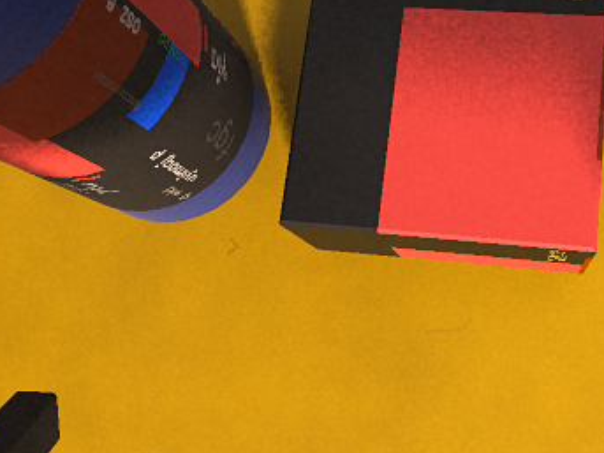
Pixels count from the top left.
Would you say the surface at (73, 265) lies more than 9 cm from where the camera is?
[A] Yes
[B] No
A
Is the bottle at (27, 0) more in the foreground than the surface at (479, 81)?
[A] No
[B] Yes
B
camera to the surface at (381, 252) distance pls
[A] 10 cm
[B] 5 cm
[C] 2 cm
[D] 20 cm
D
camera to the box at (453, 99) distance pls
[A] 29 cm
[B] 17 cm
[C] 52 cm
B
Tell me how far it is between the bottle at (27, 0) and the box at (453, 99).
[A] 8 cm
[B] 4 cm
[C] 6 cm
A
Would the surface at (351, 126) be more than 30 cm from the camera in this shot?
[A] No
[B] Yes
A
